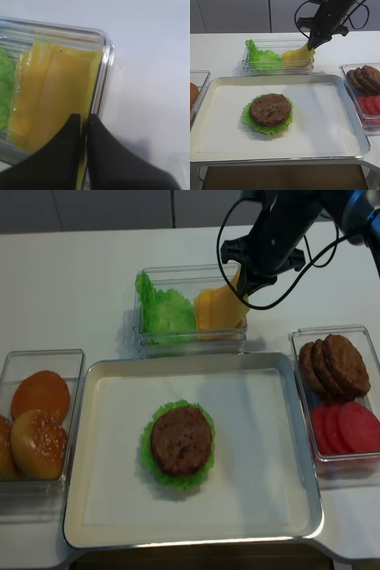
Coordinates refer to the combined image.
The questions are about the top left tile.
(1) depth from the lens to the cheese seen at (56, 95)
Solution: 6.3 inches
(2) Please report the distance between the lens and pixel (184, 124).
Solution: 6.9 inches
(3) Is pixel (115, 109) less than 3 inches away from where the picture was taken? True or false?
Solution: false
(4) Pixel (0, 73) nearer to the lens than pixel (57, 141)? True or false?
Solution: false
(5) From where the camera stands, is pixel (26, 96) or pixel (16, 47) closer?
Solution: pixel (26, 96)
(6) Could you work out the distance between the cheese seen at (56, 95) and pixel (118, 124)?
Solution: 2.7 inches
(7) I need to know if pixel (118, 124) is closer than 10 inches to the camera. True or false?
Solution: true
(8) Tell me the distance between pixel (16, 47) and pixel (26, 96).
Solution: 2.5 inches
